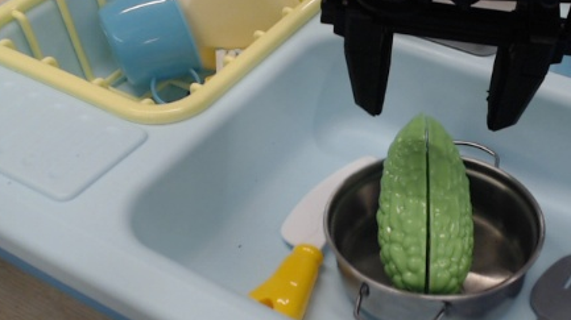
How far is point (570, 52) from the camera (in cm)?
30.9
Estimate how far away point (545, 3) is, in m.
0.289
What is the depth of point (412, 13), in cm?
30.1
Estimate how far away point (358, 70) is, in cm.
31.2
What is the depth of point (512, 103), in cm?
32.0
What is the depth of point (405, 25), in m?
0.305
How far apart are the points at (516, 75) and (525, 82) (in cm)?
0.5
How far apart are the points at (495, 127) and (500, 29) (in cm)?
4.5
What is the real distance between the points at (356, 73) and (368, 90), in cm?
1.0
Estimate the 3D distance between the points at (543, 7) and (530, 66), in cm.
2.2
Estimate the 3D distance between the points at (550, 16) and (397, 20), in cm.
5.7
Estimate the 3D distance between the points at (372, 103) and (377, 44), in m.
0.032
